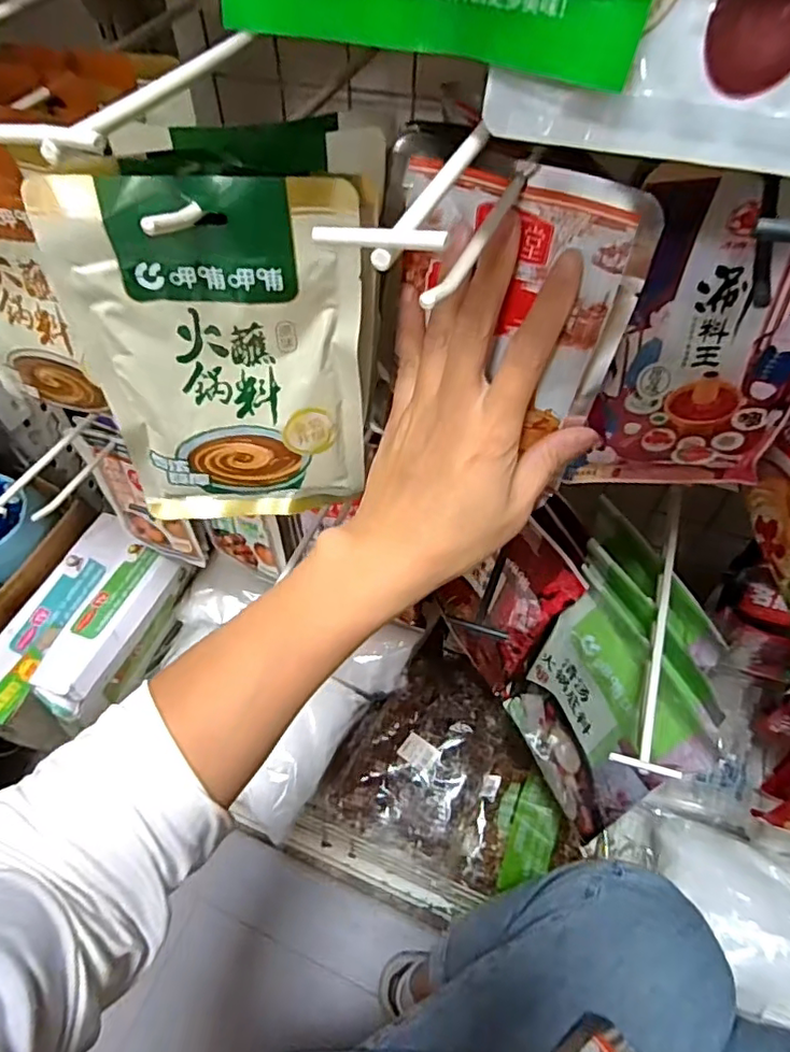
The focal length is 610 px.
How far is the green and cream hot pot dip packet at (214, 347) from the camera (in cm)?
29.2
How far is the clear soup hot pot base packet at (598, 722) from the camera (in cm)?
50.6
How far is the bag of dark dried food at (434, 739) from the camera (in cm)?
70.8
